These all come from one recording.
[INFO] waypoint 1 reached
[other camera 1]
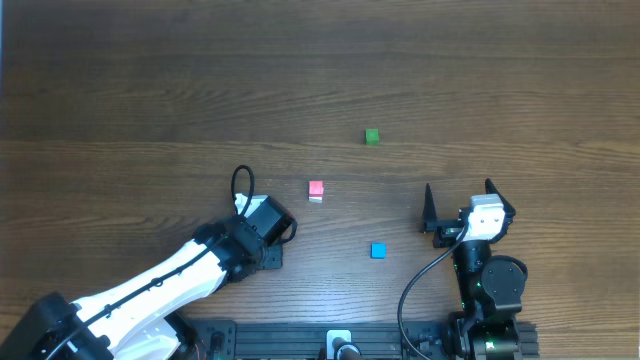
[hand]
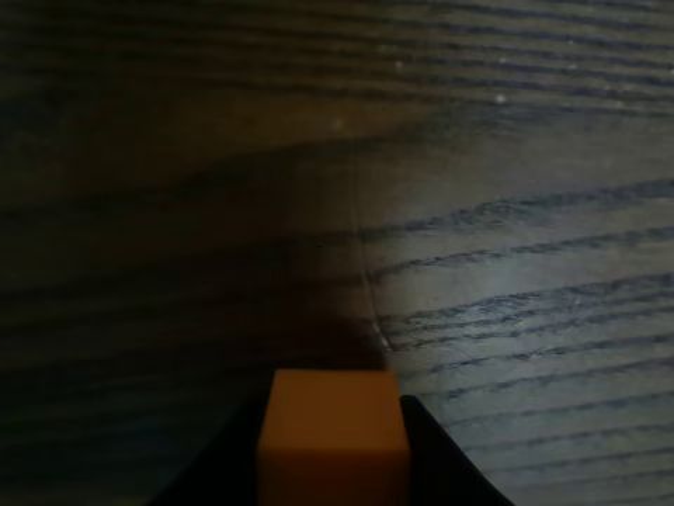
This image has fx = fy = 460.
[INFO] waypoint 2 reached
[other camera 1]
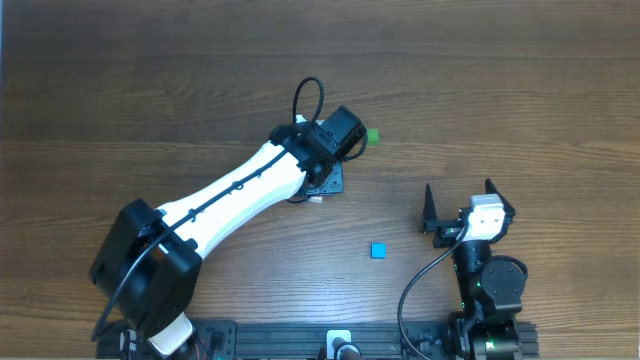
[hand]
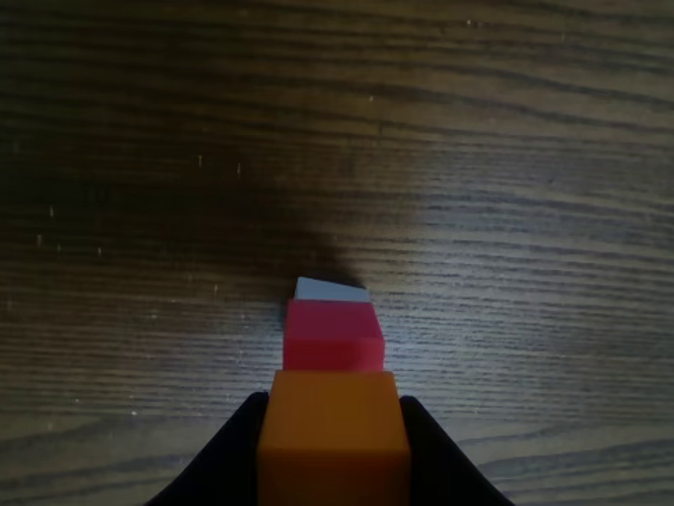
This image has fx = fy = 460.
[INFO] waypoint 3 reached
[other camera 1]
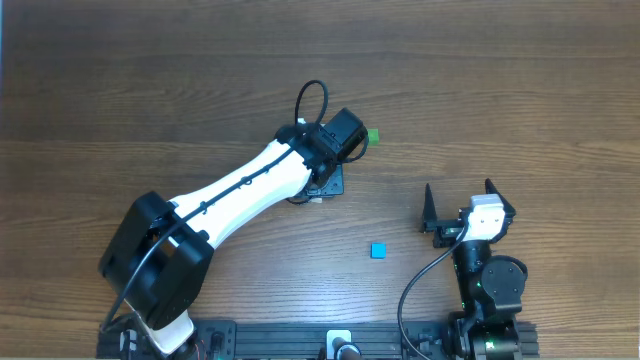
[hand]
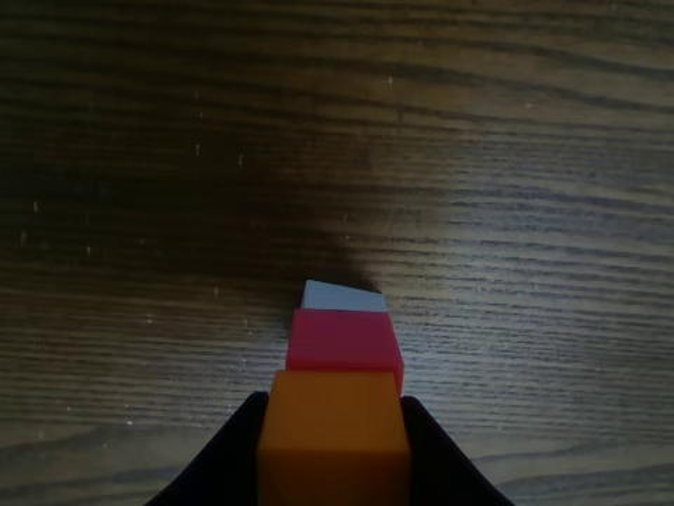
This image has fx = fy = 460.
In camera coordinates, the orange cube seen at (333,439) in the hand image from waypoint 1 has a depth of 7.4 cm.
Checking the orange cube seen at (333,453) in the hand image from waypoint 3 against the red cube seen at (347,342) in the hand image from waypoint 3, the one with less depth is the orange cube.
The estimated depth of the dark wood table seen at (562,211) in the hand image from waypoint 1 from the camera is 9.9 cm.
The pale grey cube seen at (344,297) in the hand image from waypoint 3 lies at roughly 14.5 cm from the camera.
